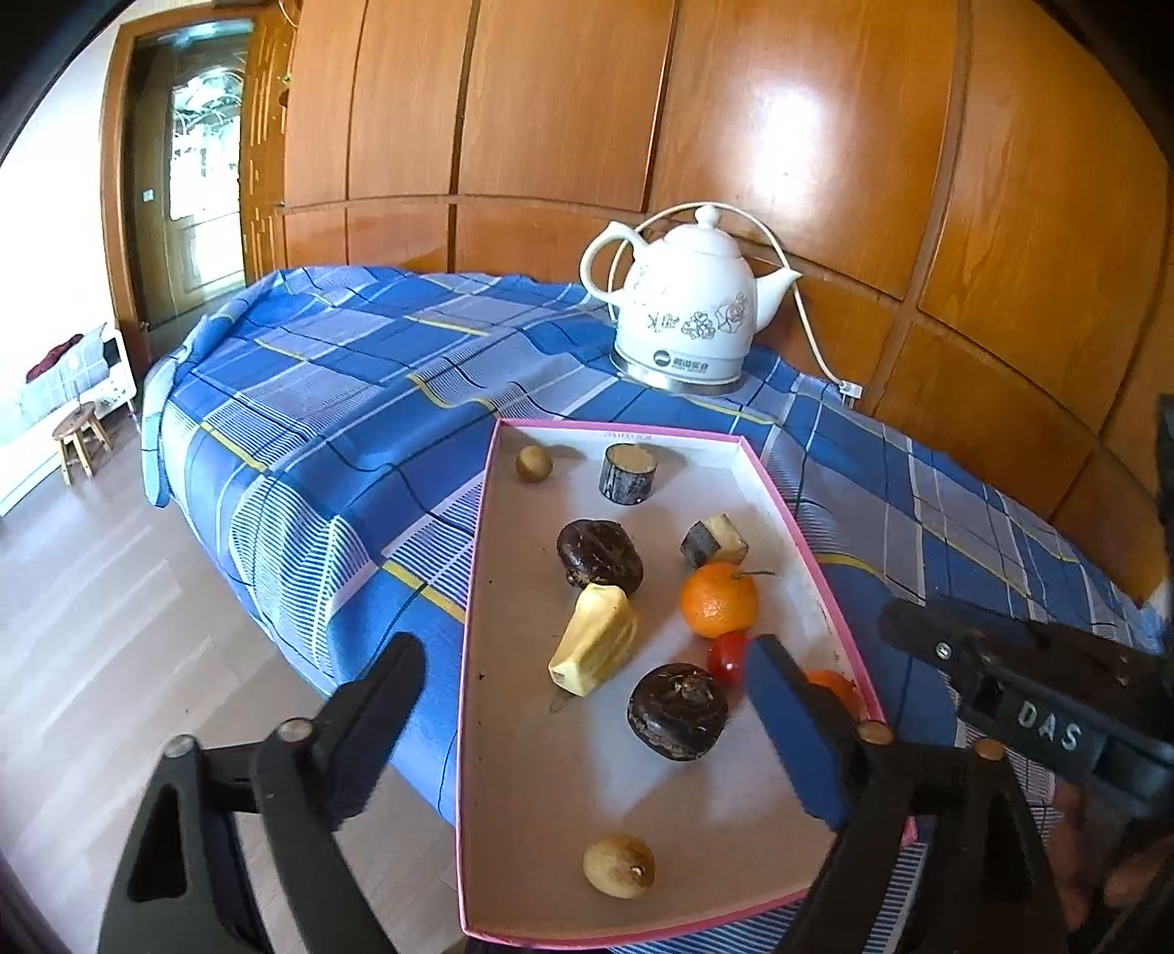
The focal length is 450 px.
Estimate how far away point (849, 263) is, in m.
0.44
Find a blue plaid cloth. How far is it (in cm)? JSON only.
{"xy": [320, 425], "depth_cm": 33.2}
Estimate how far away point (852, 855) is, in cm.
4.0
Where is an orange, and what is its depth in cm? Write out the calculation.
Position in the image: (719, 597)
Endpoints: (679, 609), (756, 588)
Span in pixels = √((756 - 679)² + (609 - 588)²) = 80 px
True span ≈ 4.0 cm
Depth = focal length × true span / span in pixels = 450 × 4.0 / 80 = 22.5 cm
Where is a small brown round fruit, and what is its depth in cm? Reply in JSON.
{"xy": [617, 866], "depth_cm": 11.9}
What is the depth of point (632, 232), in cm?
40.5
